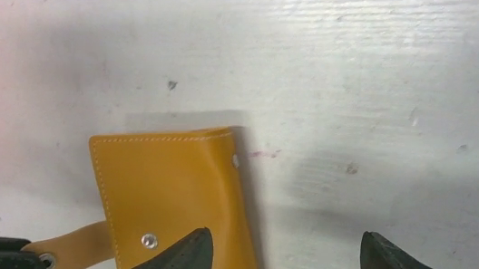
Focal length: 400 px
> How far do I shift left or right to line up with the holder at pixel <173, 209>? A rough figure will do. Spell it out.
Left by two inches
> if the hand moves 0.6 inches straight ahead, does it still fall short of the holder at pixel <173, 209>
Yes
